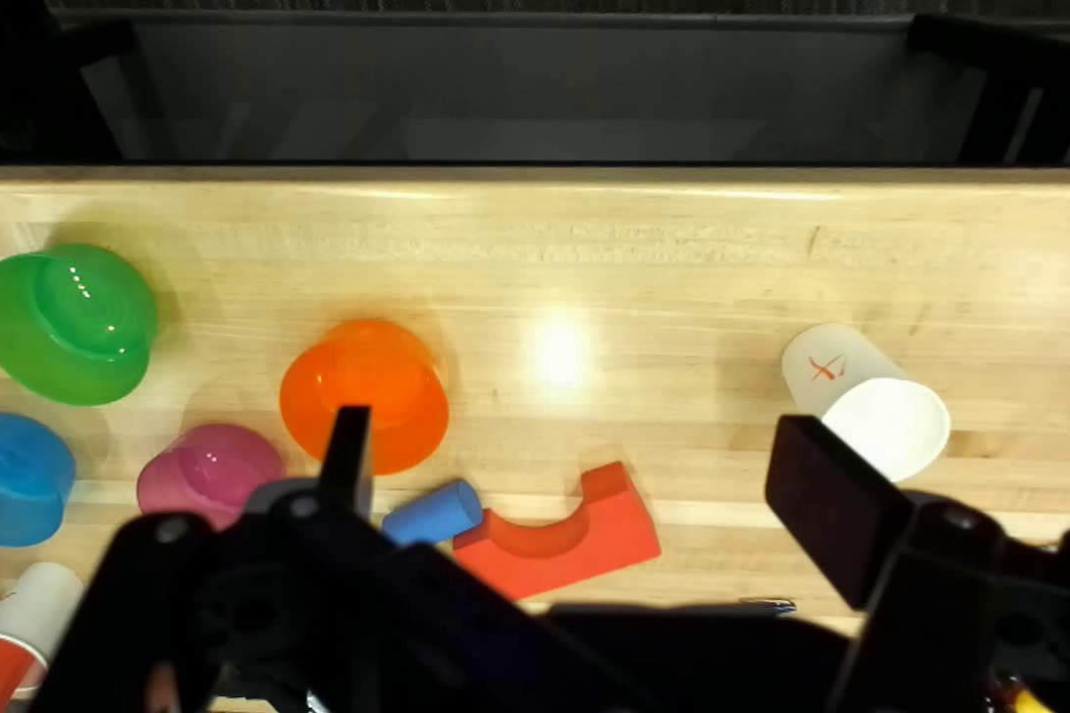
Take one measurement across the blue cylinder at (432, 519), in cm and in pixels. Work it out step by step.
Actual span ≈ 3.8 cm
Opposite edges: (422, 496), (442, 540)
Span in pixels = sqrt((442 - 422)^2 + (540 - 496)^2) = 48 px
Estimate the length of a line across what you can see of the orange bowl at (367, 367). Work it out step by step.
Actual span ≈ 11.0 cm
Opposite edges: (319, 342), (417, 463)
Span in pixels = sqrt((417 - 319)^2 + (463 - 342)^2) = 156 px
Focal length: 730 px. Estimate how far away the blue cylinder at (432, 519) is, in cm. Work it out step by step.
Depth = focal length * actual span / span in pixels = 730 * 3.8 / 48 = 57.8 cm
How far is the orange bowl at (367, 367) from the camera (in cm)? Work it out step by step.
Depth = focal length * actual span / span in pixels = 730 * 11.0 / 156 = 51.5 cm
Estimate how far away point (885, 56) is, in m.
1.294
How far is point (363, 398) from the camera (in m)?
0.549
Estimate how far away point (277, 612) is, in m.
0.113
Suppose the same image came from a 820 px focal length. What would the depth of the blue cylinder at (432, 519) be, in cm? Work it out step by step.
Depth = focal length * actual span / span in pixels = 820 * 3.8 / 48 = 64.9 cm
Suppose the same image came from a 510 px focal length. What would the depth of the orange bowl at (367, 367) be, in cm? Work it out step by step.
Depth = focal length * actual span / span in pixels = 510 * 11.0 / 156 = 36.0 cm
